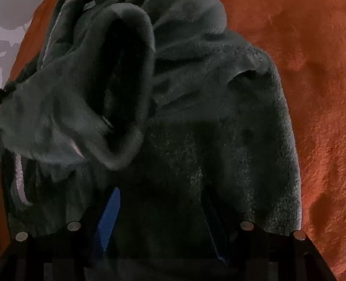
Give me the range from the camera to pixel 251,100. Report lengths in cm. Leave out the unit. 14.0
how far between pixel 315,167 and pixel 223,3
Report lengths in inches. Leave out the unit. 8.4
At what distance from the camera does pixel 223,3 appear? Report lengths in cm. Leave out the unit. 18.6
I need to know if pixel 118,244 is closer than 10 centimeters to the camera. Nope
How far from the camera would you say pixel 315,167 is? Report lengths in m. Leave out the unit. 0.120
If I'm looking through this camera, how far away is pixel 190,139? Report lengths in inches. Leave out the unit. 6.1
